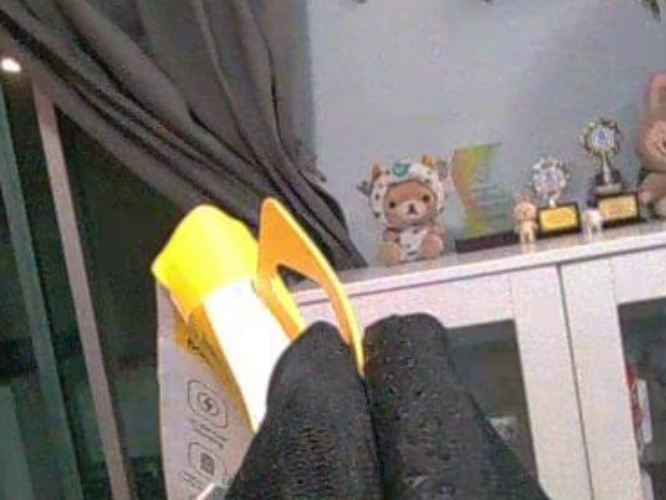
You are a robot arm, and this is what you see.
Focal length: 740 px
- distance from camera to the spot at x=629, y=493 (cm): 92.2
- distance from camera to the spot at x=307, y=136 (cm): 132.3
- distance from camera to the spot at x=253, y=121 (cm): 121.7
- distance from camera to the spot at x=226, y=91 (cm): 121.5
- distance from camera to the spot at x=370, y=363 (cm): 8.7
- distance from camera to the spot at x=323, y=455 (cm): 6.6
